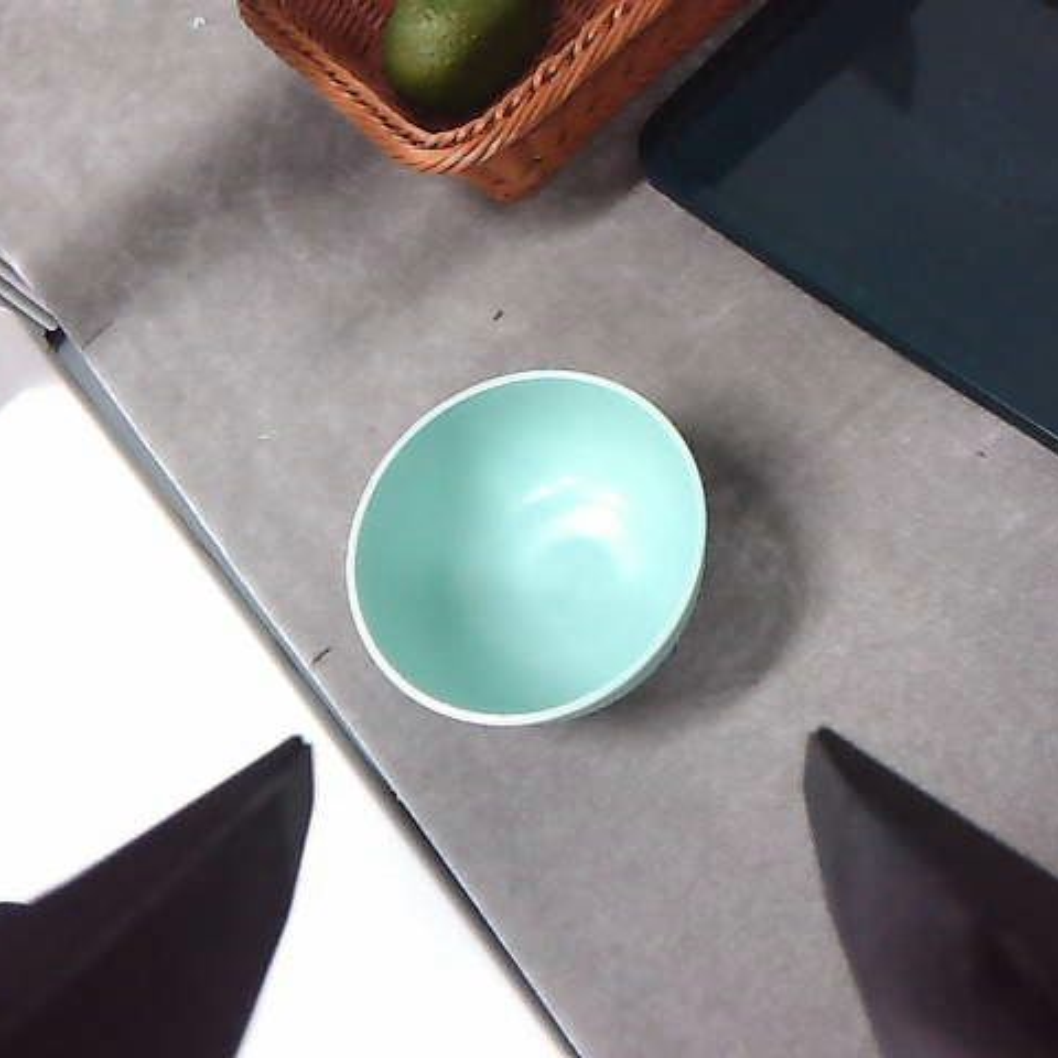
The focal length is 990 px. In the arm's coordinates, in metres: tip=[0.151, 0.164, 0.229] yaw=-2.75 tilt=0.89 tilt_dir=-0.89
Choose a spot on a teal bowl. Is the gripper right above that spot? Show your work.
Teal bowl: at (527, 541)
Spot straight below the gripper: (781, 921)
Error right in the image ≈ -0.079 m
Error up in the image ≈ 0.132 m
Image right, in the arm's axes = (cos(yaw), sin(yaw)) = (cos(-2.75), sin(-2.75)) = (-0.924, -0.382)
Image up, in the arm's axes = (-sin(yaw), cos(yaw)) = (0.382, -0.924)
Move = error right × image right + error up × image up = -0.079 × (-0.924, -0.382) + 0.132 × (0.382, -0.924) = (0.123, -0.092) m
New position = tip + move = (0.151, 0.164) + (0.123, -0.092) = (0.274, 0.072) m
Length of the move = √(0.123² + (-0.092)²) = 0.154 m
Lined up (within 0.02 m)? 0.154 ≥ 0.02, so no
